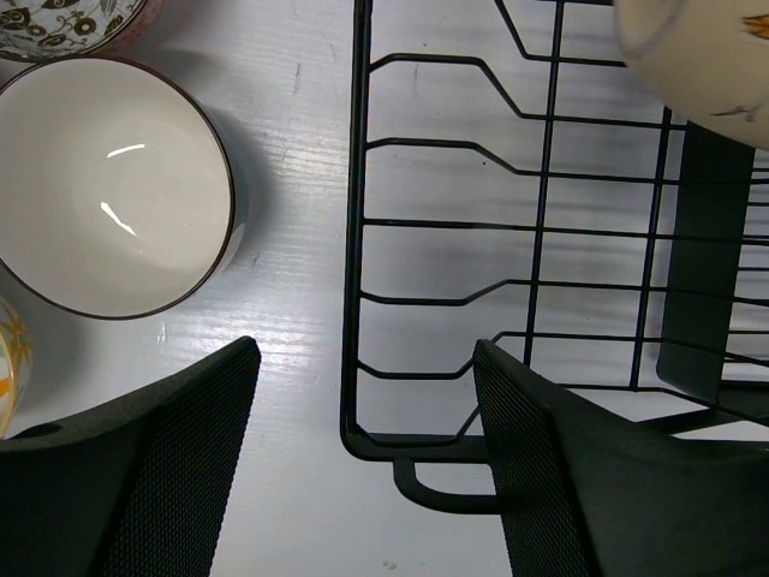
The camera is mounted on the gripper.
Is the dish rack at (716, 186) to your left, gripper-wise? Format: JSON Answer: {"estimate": false}
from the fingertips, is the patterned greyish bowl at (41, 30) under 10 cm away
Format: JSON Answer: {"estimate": false}
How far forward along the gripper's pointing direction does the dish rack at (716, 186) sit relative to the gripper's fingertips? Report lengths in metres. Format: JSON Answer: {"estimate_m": 0.121}
